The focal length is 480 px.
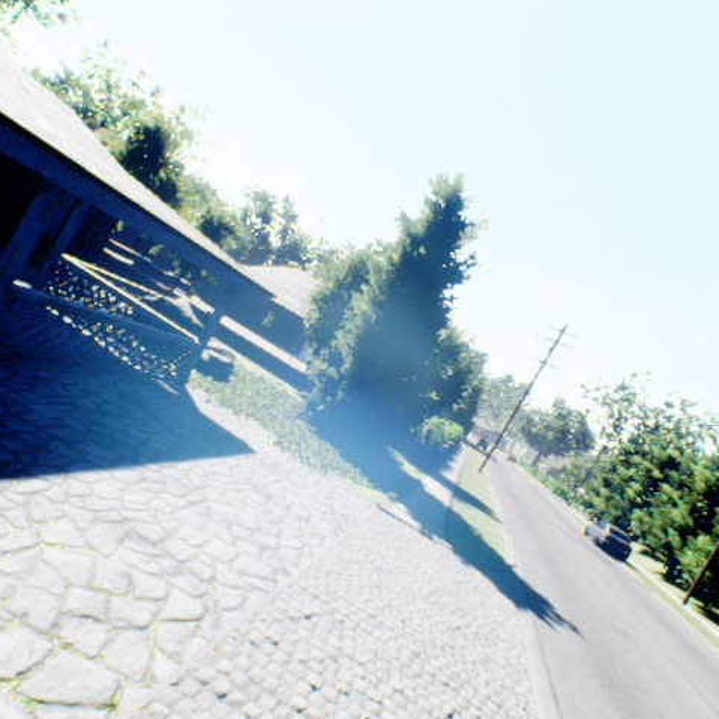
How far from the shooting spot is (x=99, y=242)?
63.2 ft

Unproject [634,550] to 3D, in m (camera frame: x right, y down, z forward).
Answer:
(22.52, 15.68, 38.06)

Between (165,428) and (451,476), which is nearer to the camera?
(165,428)

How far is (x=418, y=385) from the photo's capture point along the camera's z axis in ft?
54.7

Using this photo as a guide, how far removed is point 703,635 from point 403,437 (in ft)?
48.5

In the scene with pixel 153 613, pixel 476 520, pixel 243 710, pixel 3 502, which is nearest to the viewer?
pixel 243 710

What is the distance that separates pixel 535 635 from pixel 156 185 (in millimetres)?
28649

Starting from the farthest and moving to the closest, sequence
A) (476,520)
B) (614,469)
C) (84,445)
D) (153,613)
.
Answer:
(614,469) > (476,520) > (84,445) > (153,613)

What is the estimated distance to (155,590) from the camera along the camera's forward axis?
4.11 meters

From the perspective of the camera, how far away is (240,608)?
4.50 metres

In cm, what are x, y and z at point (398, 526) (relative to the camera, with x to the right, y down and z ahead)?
(83, 353, 993)

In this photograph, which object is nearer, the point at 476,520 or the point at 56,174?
the point at 56,174

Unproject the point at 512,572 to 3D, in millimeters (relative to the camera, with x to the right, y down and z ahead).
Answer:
(3771, 5259, 11468)

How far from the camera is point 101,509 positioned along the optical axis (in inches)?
191

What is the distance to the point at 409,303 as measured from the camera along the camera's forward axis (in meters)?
17.2

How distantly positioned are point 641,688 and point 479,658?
4.93 meters

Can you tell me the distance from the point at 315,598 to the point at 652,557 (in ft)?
133

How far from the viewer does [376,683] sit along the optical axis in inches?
173

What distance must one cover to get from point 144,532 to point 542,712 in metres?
5.16

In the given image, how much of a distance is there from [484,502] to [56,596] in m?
18.8

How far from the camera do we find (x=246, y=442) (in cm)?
989

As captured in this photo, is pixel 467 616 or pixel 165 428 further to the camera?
pixel 165 428

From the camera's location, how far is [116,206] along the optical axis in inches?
275
